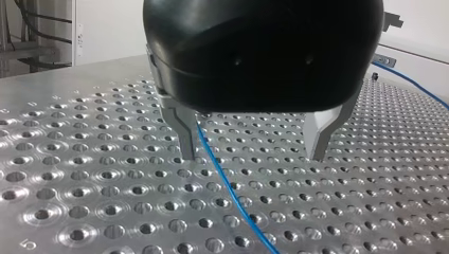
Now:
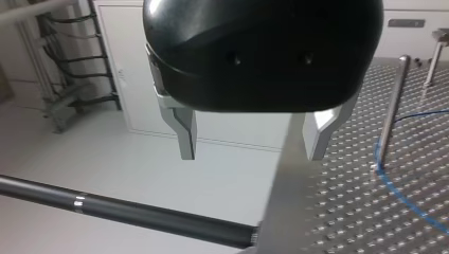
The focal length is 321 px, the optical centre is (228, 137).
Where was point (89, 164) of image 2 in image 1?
hidden
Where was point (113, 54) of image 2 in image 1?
[77, 19]
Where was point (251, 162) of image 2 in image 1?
hidden
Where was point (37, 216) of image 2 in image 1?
out of view
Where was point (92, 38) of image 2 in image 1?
[69, 0]
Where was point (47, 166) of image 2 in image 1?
out of view
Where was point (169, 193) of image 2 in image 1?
hidden
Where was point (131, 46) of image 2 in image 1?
[97, 11]
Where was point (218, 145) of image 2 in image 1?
hidden
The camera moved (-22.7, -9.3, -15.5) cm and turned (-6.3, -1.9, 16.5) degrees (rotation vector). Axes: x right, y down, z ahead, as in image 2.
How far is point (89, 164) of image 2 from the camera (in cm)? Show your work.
In image 1: hidden, so can't triangulate
Estimated depth: about 162.0 cm
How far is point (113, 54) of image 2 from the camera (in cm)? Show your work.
In image 1: (77, 19)
Lens distortion: small
With the camera's turn undone = (77, 19) rotated by (6.3, 1.9, -16.5) degrees = (51, 28)
Parallax in x = 51 - 113 = -62 px
Pixels from centre = 51 - 228 = -177 px
Depth = (focal length * move right - pixels from centre * move ahead) / parallax = (321 * (-22.7) - (-177) * (-15.5)) / (-62) = (-7286.7 - 2743.5) / (-62) = -10030.2 / (-62) = 161.8 cm
